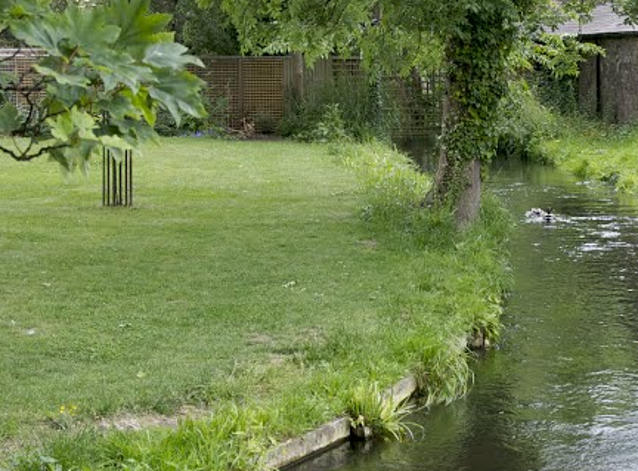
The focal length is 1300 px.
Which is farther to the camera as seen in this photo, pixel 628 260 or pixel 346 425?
pixel 628 260

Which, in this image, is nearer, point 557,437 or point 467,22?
point 557,437

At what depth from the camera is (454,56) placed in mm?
14944

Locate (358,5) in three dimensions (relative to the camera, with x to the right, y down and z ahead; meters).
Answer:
(0.45, -2.65, 14.86)

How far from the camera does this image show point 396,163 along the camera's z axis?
23602 mm

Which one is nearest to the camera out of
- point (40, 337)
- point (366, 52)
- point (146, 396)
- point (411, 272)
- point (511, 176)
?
point (146, 396)

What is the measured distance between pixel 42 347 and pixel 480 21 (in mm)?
7055

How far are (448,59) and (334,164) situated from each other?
31.2 feet

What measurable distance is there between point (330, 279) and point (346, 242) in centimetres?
237

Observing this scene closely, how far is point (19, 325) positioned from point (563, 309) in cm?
527

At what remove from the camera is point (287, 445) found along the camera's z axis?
7.91 m

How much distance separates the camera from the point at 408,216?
1595cm

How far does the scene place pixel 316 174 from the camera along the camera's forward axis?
22.7 metres

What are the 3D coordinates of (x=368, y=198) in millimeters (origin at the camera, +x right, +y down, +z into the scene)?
(717, -532, 18613)

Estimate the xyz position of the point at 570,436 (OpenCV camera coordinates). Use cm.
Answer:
(166, 132, 846)

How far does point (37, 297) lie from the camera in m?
11.1

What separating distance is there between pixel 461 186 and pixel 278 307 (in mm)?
5721

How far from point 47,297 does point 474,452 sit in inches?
173

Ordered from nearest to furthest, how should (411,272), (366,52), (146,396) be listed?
(146,396)
(411,272)
(366,52)

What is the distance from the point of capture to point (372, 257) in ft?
44.9

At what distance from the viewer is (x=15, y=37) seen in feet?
13.3

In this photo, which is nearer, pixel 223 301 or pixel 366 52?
pixel 223 301

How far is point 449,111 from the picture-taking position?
15893 millimetres
